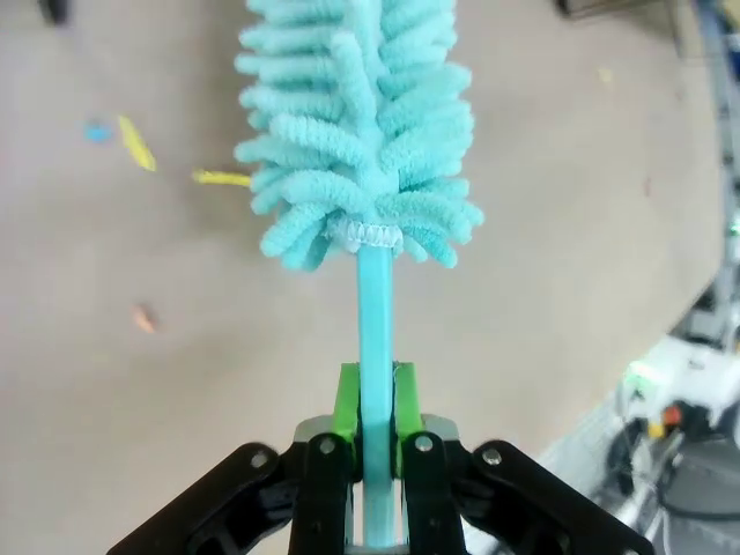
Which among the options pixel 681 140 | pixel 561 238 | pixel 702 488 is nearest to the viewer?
pixel 561 238

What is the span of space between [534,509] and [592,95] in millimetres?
401

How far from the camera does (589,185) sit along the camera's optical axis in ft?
1.186

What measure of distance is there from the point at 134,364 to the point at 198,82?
0.147m

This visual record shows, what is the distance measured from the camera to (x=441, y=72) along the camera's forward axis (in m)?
0.112

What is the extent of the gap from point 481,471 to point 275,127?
10.3cm

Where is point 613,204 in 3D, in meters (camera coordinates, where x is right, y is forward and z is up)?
(0.259, 0.392, 0.086)

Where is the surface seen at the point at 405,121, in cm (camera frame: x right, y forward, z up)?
(1.0, 11.2, 4.6)

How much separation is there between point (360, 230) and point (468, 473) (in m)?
0.071

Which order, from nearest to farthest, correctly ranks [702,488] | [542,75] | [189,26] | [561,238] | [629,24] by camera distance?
[189,26] → [542,75] → [561,238] → [629,24] → [702,488]

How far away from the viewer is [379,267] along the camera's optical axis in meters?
0.120

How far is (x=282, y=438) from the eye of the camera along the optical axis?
242 millimetres

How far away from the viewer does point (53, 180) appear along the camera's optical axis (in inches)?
6.07

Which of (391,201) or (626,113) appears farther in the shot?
(626,113)

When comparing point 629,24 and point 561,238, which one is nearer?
point 561,238

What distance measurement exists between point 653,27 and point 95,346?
0.721m

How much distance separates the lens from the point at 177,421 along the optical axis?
20.6 cm

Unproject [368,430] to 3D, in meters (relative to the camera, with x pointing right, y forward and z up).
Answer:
(-0.001, 0.123, -0.045)

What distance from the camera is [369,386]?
0.123 meters

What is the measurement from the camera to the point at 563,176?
33.7 cm

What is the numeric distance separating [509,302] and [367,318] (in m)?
0.230

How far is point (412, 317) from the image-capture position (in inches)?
10.85

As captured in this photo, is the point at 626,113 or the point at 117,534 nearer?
the point at 117,534
